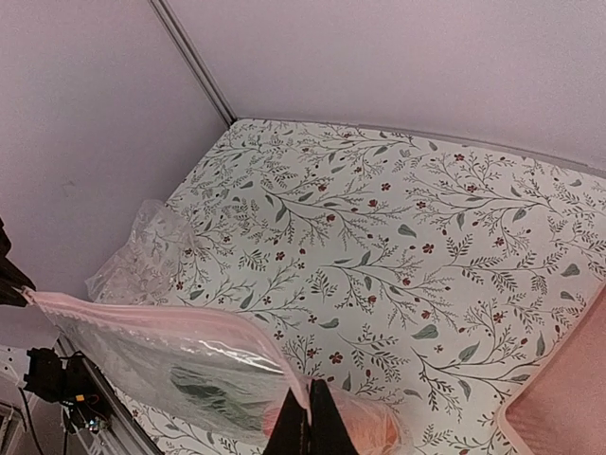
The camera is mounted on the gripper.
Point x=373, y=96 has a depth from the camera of five hundred ninety-three millimetres.
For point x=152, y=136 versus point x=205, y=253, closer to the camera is point x=205, y=253.
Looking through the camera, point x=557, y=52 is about three hundred nineteen millimetres away.
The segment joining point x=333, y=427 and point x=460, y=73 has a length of five hundred forty-seven millimetres.
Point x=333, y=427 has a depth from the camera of sixty-five millimetres.
